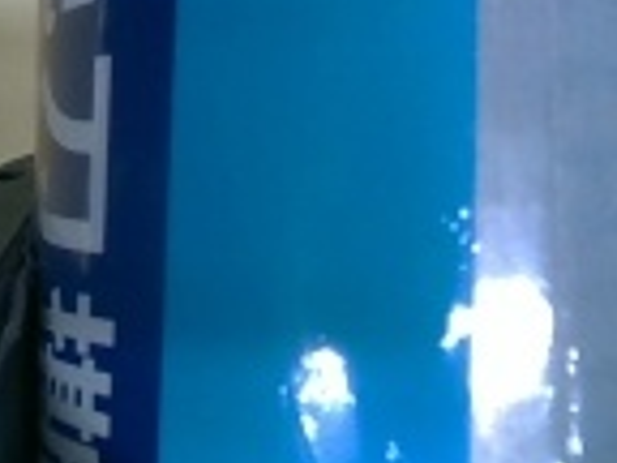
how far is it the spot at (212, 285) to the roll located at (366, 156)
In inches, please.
Approximately 0.5 inches.
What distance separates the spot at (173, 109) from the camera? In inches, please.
It's about 2.5 inches away.
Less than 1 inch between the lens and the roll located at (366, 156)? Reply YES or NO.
NO
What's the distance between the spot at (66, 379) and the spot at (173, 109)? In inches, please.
Approximately 0.9 inches.
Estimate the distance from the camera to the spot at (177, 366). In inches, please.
Approximately 2.6 inches.
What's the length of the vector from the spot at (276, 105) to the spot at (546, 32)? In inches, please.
My estimate is 0.8 inches.
